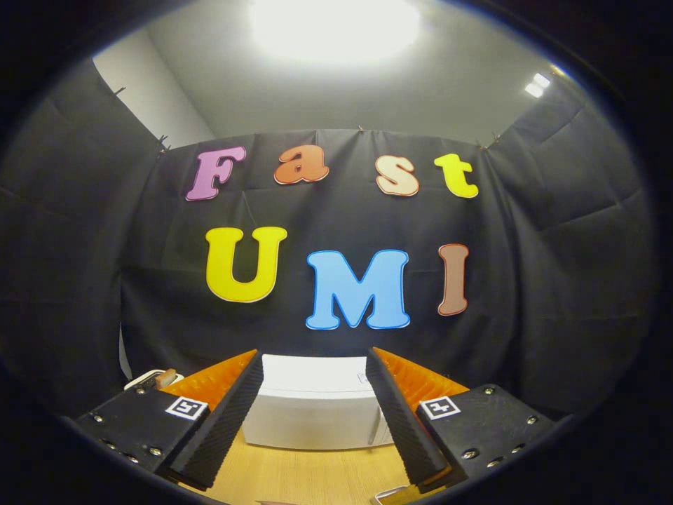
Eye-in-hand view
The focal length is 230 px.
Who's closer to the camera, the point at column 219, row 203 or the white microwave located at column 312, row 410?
The white microwave located at column 312, row 410
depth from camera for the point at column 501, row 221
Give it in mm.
809mm
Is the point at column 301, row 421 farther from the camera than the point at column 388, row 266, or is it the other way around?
The point at column 388, row 266
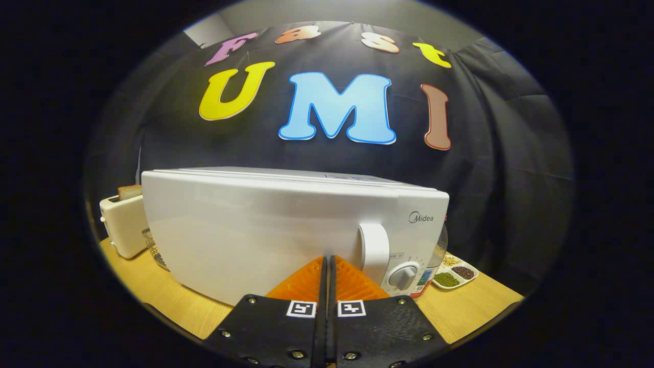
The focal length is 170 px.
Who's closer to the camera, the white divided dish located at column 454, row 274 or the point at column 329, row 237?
The point at column 329, row 237
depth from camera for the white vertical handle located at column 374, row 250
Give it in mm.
119mm
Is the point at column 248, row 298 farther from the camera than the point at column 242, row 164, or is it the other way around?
The point at column 242, row 164
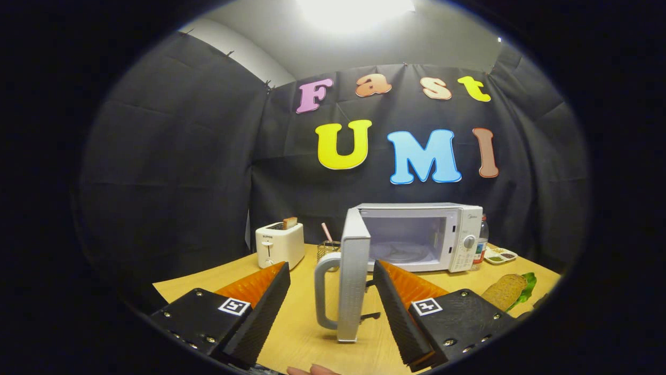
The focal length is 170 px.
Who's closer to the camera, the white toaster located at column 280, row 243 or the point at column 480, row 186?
The white toaster located at column 280, row 243
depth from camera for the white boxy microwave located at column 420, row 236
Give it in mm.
642mm
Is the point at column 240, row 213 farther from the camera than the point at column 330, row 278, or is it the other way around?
The point at column 240, row 213
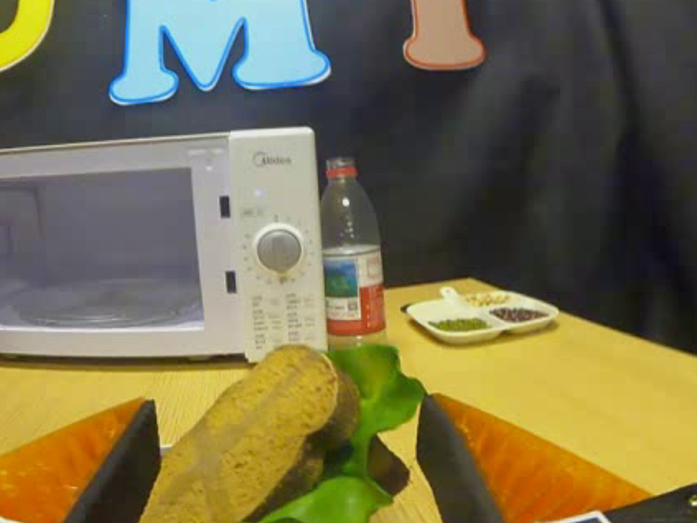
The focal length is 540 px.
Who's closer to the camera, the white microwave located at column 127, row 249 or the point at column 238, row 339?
The point at column 238, row 339
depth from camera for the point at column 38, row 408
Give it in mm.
398mm
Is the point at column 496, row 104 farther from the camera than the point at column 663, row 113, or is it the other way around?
The point at column 496, row 104
